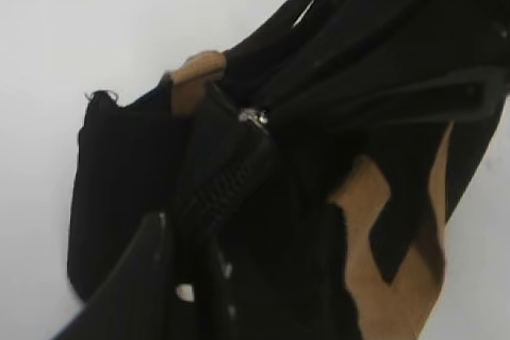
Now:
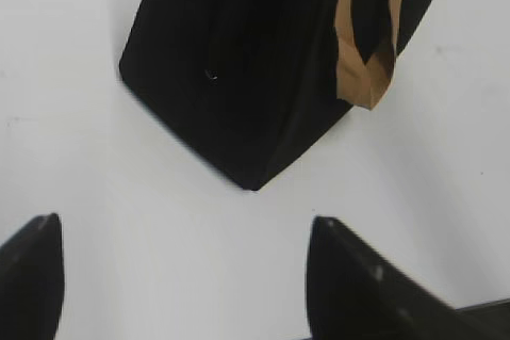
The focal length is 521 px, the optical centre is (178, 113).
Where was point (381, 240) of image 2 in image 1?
out of view
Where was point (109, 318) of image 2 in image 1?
out of view
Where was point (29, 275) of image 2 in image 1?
on the gripper
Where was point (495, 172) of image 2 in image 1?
out of view
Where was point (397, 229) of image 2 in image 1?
out of view
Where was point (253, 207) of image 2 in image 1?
out of view
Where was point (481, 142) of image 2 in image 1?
out of view
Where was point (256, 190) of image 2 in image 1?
out of view
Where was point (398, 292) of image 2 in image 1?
on the gripper
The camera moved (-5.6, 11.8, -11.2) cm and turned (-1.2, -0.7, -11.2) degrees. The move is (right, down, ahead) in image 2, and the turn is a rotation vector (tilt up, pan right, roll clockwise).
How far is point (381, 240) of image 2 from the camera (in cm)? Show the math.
Same point in image 1: out of view, so can't triangulate
Depth by eye ~ 39.5 cm
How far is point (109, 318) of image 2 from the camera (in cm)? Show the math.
Same point in image 1: out of view, so can't triangulate
Depth by eye ~ 33.7 cm
